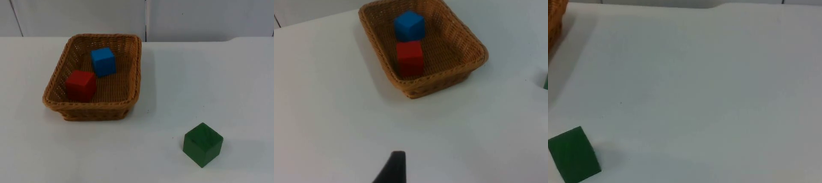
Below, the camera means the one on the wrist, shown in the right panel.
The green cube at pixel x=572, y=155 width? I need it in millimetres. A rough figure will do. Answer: Around 49 mm.
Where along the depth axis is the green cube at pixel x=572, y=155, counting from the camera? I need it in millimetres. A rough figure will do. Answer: Around 432 mm.
